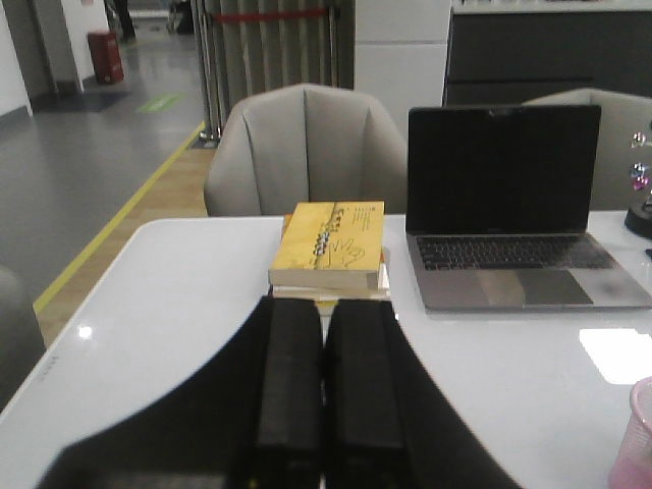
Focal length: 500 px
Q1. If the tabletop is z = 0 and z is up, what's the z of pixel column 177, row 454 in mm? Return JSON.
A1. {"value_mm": 350}

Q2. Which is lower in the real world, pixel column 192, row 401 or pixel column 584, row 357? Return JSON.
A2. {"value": "pixel column 584, row 357"}

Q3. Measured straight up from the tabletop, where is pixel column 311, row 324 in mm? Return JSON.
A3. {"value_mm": 338}

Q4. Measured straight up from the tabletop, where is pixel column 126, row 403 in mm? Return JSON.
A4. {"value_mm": 0}

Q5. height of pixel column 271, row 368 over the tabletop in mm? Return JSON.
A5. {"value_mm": 342}

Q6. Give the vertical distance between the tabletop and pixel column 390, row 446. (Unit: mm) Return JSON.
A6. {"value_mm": 344}

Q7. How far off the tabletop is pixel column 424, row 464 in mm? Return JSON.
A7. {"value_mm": 345}

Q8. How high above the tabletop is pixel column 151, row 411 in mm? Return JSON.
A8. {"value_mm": 348}

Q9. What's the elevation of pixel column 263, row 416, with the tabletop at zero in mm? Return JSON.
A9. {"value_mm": 344}

